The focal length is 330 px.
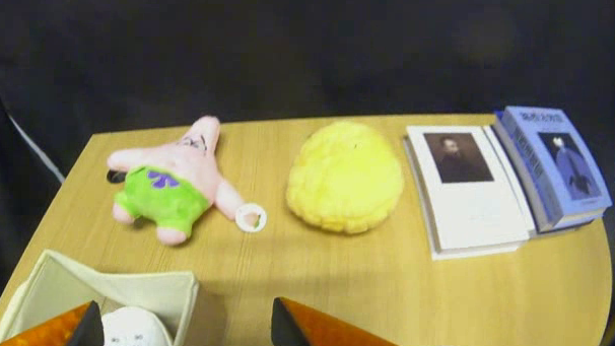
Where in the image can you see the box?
[191, 301]

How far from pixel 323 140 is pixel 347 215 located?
164 millimetres

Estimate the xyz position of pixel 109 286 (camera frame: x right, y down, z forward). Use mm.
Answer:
(-248, 178, 357)

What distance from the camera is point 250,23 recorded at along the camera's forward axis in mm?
640

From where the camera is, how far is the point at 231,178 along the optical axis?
0.651 metres

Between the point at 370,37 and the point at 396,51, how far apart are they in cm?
6.9

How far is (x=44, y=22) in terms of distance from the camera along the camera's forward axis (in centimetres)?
56.0

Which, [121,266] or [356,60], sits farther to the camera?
[356,60]

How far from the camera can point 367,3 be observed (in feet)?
1.975

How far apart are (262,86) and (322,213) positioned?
1.377 ft

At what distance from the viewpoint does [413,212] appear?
0.565 meters

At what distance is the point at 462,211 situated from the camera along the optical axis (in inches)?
21.02

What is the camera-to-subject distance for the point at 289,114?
0.844m

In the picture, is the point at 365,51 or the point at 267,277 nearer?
the point at 267,277

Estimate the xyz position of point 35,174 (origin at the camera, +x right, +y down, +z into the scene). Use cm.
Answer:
(-80.6, 0.4, 75.5)

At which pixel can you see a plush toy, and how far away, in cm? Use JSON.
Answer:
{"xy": [177, 184], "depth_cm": 51.0}

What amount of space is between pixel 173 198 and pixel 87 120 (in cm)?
59.4

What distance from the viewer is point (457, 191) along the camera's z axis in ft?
1.852

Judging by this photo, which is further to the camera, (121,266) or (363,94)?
(363,94)
